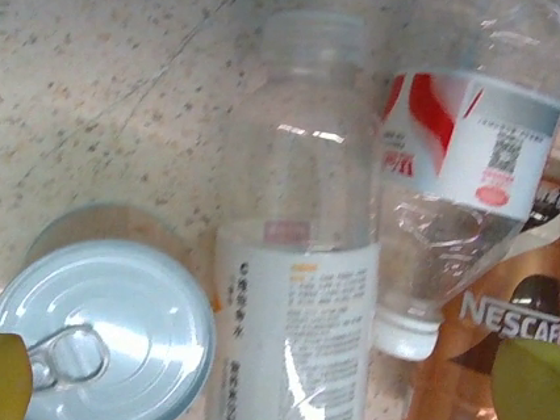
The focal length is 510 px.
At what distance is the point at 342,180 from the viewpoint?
189 millimetres

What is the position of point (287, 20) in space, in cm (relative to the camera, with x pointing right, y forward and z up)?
(0.3, 18.4, 7.0)

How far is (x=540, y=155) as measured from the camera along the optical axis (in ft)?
0.661

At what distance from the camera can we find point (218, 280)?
0.646ft

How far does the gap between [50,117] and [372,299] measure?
14.9cm

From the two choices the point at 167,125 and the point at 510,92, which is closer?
the point at 510,92

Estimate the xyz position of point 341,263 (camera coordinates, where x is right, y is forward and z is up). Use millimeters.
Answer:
(21, 183, -18)

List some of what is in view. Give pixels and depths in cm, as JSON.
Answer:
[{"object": "red-labelled bottle", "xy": [476, 151], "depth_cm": 19.4}, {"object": "pale lid", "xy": [101, 341], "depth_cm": 17.1}, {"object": "white label", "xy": [292, 348], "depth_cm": 18.5}]

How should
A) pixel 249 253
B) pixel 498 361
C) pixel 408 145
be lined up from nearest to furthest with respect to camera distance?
pixel 498 361
pixel 249 253
pixel 408 145

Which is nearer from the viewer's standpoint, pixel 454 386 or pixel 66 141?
pixel 66 141

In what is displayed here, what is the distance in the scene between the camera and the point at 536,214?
0.776ft

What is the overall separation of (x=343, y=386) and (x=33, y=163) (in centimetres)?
15.3

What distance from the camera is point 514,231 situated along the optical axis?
0.210 m

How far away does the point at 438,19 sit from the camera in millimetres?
208

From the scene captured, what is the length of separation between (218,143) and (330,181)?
0.064 m

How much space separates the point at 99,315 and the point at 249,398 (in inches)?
2.50

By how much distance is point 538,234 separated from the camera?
23.5 centimetres

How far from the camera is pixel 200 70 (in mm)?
218
